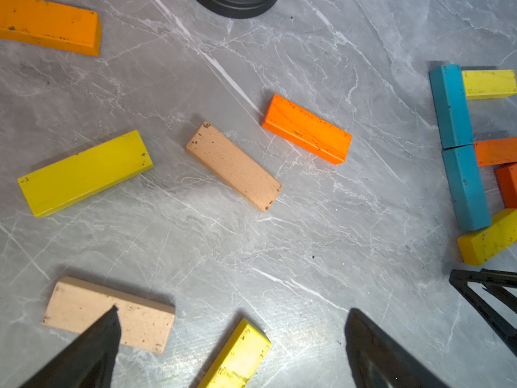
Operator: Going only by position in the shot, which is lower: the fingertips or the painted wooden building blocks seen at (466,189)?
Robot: In the shot, the fingertips appear lower than the painted wooden building blocks seen at (466,189).
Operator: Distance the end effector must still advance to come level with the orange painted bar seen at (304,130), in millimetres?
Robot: Around 159 mm to go.
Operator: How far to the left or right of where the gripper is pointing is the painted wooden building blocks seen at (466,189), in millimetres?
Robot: Just about 262 mm right.
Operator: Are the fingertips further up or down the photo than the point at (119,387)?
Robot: In the photo, the fingertips appear further up.
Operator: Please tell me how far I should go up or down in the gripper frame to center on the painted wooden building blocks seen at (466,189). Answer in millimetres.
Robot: Move the gripper 28 mm down.
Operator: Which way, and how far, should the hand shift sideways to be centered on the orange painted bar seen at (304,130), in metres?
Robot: It's 0.066 m right.
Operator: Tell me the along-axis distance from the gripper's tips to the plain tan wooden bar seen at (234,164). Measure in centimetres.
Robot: 12.7 cm forward.
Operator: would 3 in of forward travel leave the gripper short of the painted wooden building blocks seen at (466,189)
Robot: Yes
